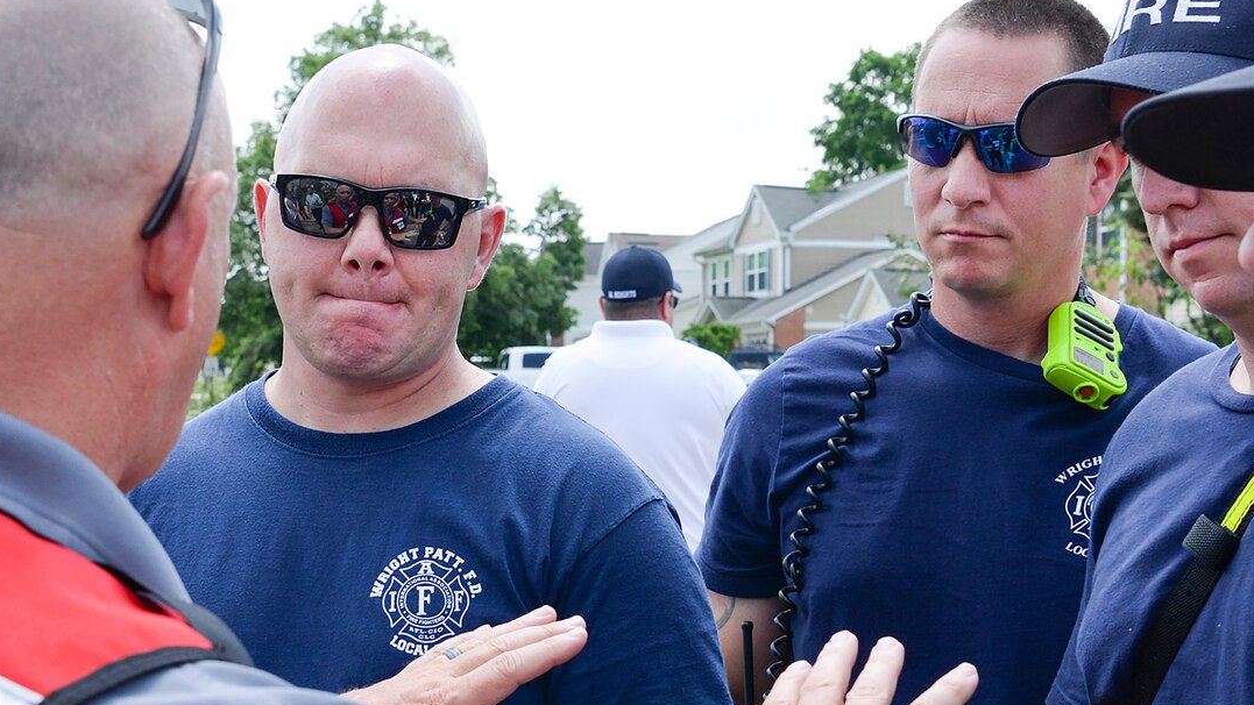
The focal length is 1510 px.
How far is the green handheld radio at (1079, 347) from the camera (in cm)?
322.5
